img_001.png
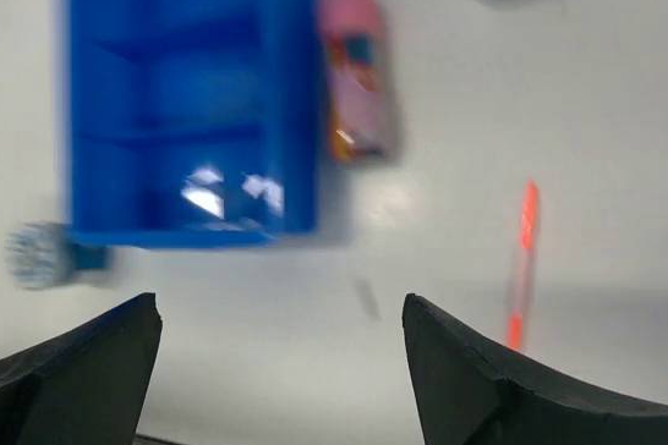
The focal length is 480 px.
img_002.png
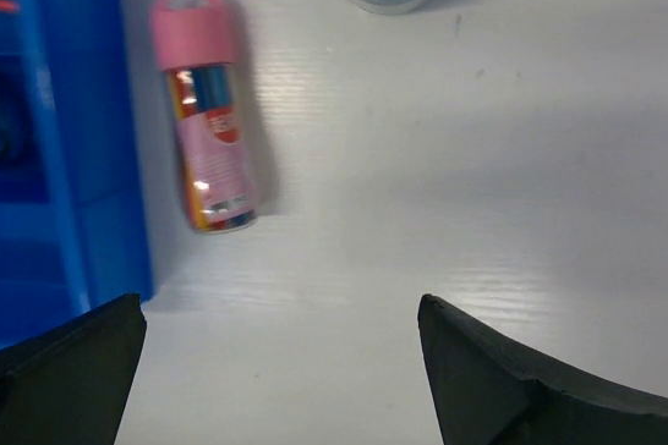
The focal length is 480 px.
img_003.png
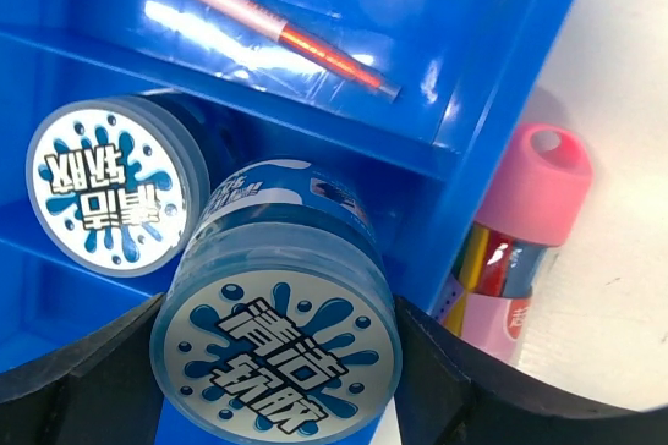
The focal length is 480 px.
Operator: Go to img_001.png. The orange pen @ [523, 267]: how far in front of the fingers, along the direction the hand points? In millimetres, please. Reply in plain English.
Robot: About 121 millimeters, forward only.
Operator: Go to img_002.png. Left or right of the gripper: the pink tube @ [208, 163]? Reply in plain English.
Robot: The answer is left.
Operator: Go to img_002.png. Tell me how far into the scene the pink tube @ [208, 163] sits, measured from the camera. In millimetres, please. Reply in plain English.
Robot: About 267 millimeters.
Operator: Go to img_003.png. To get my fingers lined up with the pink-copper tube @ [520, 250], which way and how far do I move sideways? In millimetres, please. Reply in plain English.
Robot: 92 millimeters to the right, approximately.
